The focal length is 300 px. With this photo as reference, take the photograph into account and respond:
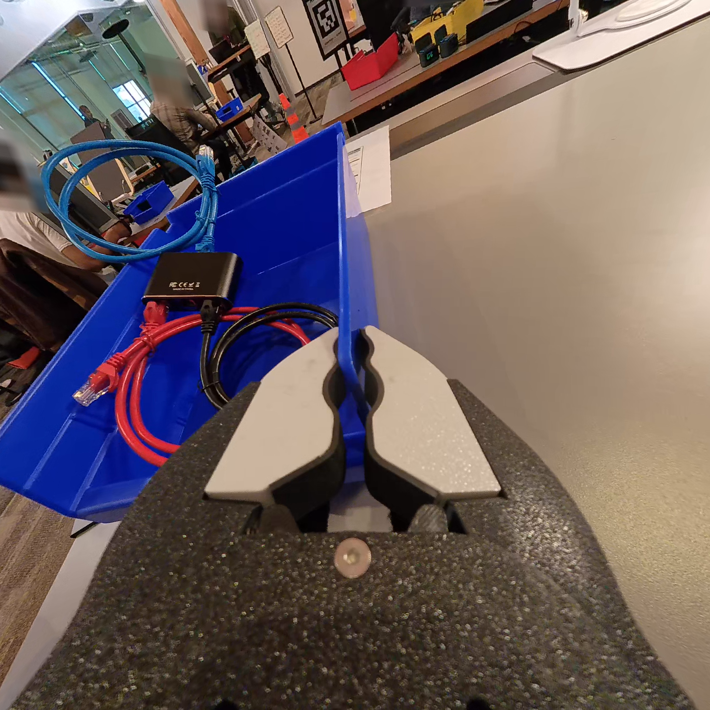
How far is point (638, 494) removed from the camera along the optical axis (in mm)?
126

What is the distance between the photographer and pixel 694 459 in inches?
4.96

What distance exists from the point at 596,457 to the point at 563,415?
23 millimetres

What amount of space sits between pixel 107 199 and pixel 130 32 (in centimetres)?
509.2

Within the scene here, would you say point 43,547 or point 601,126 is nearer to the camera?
point 601,126

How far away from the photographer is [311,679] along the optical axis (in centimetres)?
3.8

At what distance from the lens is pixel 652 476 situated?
128 mm

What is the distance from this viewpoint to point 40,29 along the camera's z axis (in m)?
4.372

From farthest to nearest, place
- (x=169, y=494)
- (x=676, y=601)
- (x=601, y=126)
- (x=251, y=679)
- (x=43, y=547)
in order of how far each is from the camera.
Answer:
(x=43, y=547) > (x=601, y=126) > (x=676, y=601) > (x=169, y=494) > (x=251, y=679)

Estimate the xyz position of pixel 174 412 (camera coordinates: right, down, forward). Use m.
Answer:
(-0.155, 0.049, 0.255)

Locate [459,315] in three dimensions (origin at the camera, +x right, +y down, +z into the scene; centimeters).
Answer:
(7.7, -2.9, 21.9)

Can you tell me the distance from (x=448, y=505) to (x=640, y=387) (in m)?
0.152

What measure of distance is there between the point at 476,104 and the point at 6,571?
2.648 metres

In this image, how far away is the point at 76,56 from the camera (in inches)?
184.33

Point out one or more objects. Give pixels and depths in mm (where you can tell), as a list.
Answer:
- blue cord [115, 199]
- switch [193, 281]: 251 mm
- blue bin [292, 215]: 326 mm
- black cord [215, 357]
- red cord [134, 388]

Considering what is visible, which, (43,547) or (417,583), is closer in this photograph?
(417,583)

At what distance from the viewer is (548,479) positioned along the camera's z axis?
0.217 feet

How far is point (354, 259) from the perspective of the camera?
0.165m
